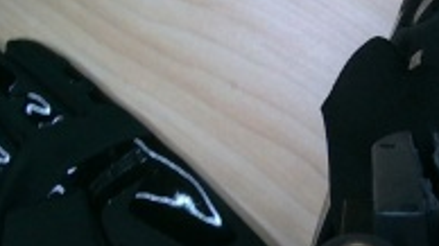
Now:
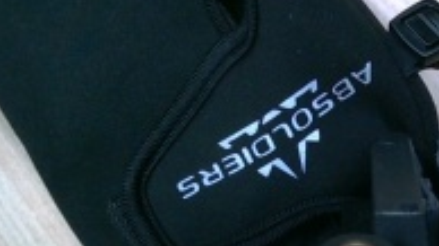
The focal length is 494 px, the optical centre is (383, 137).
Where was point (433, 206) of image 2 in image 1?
on the gripper
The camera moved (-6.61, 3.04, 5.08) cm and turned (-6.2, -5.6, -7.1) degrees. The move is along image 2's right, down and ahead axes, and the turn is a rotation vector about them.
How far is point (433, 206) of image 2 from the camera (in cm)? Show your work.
Same point in image 1: it moves with the camera, so can't triangulate
Depth by eye ≈ 8.1 cm
